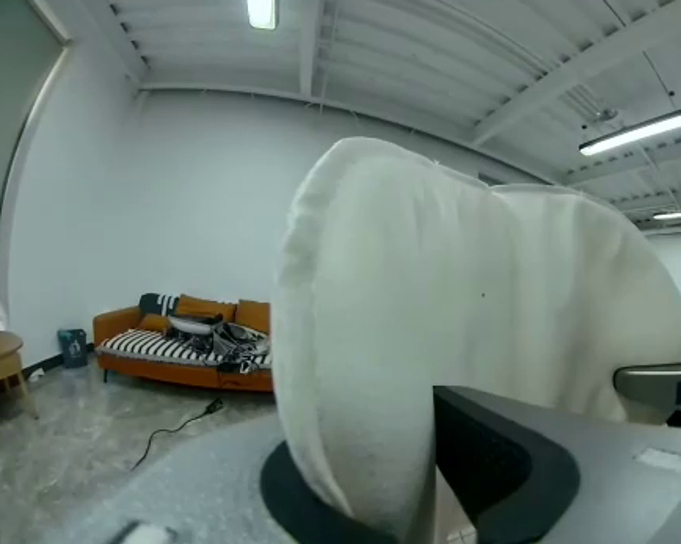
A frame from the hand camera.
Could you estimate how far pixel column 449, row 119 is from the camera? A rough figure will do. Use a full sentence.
In this image, the depth of pixel column 449, row 119 is roughly 219 cm.
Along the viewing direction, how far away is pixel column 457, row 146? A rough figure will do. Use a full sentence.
The camera depth at pixel column 457, row 146 is 240 cm.
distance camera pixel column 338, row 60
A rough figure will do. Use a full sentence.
The camera is separated from pixel column 338, row 60 by 173 cm.
